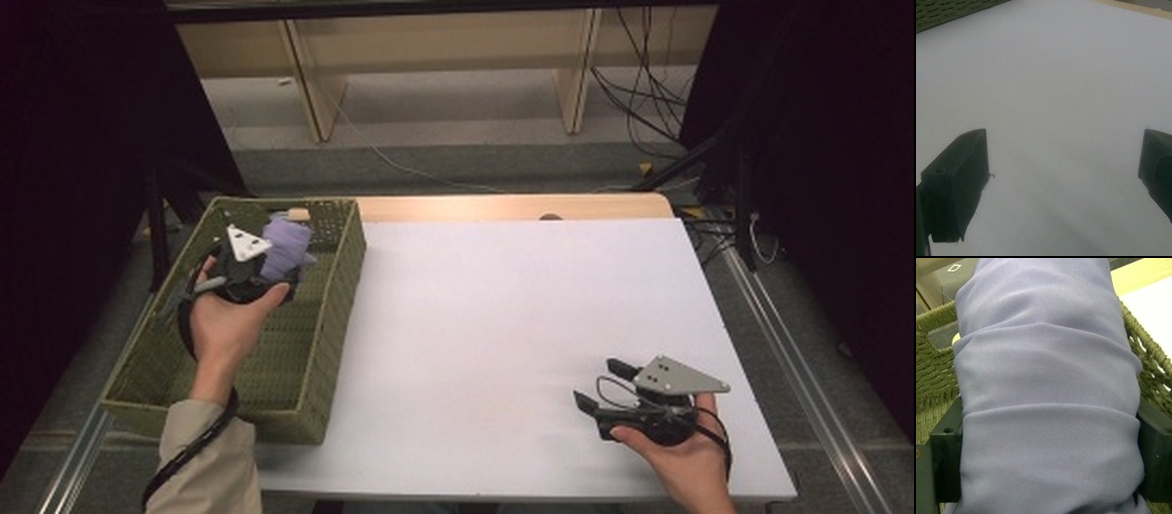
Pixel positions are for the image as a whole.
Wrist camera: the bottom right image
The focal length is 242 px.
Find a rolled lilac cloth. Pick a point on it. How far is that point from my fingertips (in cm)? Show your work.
Where the fingertips would meet: at (1047, 407), depth ~ 11.4 cm
Rolled lilac cloth: at (1046, 396), depth ~ 6.7 cm
Forward = object depth - fingertip depth = 6.7 - 11.4 = -4.7 cm
Right of the fingertips ~ -0.4 cm
Down from the fingertips ~ -0.6 cm
Straight-line distance = sqrt(forward**2 + right**2 + down**2) = sqrt((-4.7)**2 + (-0.4)**2 + (-0.6)**2) = 4.8 cm
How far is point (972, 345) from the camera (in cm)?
7.6
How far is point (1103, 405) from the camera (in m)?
0.07
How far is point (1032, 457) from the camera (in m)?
0.06
